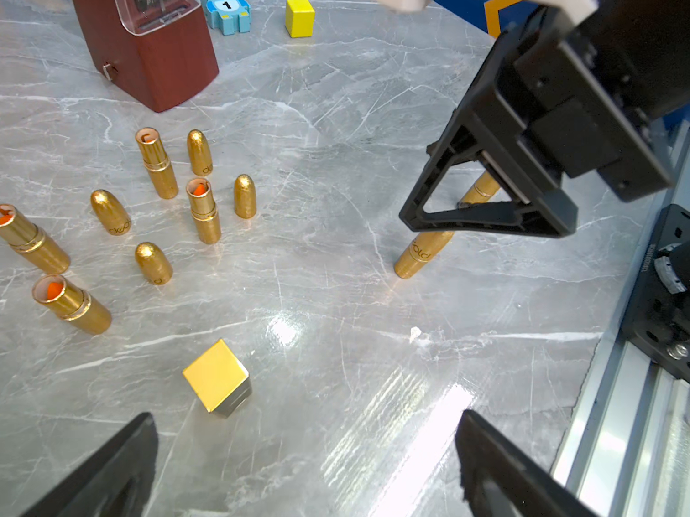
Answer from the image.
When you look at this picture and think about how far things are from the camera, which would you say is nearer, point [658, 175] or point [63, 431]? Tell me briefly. Point [658, 175].
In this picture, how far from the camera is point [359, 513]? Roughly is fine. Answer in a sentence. It's about 19 cm away.
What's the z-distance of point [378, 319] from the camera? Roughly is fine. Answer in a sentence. It's about 25 cm away.
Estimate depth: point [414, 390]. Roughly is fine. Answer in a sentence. The camera is 23 cm from point [414, 390].
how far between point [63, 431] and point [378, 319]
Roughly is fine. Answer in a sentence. That's roughly 22 cm.
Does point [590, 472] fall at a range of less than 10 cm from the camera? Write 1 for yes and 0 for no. 0
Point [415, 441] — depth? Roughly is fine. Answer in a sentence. It's roughly 22 cm from the lens.
